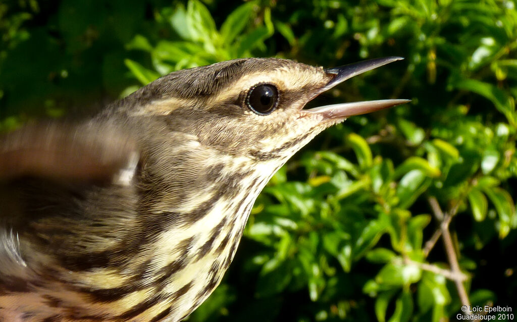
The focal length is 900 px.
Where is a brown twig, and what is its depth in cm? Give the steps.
Pixel: (437, 270)
Edge pixels: (404, 260), (468, 278)
Size in pixels = sqrt((468 - 404)^2 + (278 - 260)^2) = 66 px
True size: about 1.6 cm
Distance from the camera = focal length * true size / size in pixels = 900 * 1.6 / 66 = 21.8 cm
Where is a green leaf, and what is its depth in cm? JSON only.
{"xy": [417, 166], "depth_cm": 19.7}
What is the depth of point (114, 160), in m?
0.143
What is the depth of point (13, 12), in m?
0.267
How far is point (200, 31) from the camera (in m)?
0.203
